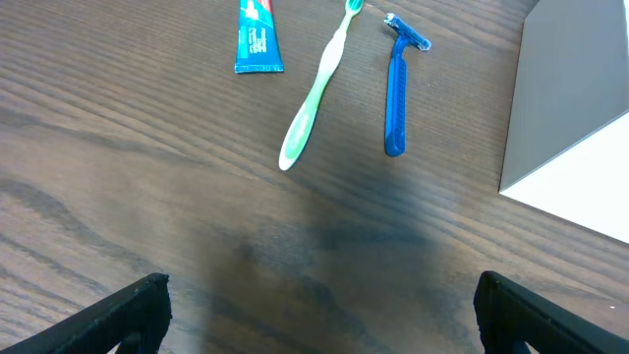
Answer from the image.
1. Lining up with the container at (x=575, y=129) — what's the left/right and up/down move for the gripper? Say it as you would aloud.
right thirteen centimetres and up three centimetres
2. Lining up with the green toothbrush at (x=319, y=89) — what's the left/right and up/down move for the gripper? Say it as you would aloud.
right zero centimetres and up three centimetres
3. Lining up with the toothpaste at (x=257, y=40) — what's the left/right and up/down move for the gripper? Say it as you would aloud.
left four centimetres and up six centimetres
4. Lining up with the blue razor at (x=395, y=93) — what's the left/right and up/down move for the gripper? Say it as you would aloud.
right six centimetres and up two centimetres
